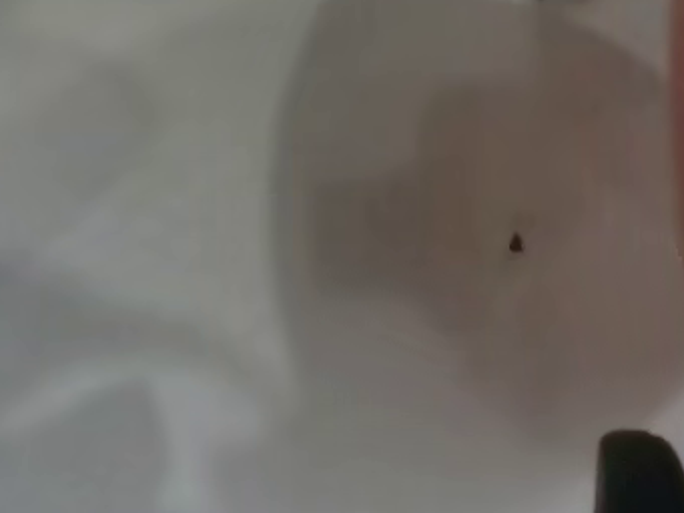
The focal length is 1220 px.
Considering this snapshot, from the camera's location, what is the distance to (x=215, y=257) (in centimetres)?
27.4

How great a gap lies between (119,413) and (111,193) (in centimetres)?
4.7

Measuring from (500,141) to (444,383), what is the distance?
0.062m

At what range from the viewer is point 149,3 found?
0.895 feet

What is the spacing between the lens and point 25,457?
0.841ft

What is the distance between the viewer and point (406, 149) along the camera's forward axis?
0.293 metres

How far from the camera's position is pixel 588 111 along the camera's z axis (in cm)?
31.4

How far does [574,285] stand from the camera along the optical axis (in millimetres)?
308

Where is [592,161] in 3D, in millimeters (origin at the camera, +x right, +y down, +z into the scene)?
(65, -25, 313)

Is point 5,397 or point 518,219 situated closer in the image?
point 5,397

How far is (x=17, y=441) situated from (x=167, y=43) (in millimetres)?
90

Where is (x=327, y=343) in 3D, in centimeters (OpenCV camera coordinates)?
(-0.3, 2.0, 28.2)

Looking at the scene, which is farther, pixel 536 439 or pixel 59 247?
pixel 536 439

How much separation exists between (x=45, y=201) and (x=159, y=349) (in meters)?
0.039

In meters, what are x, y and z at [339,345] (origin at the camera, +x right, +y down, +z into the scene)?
(0.000, 0.021, 0.283)

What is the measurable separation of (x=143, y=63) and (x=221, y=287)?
0.052 metres

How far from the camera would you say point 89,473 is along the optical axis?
0.261 m

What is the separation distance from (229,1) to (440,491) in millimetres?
124

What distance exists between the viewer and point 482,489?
29.4 centimetres

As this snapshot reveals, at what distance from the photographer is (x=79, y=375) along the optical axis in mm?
262
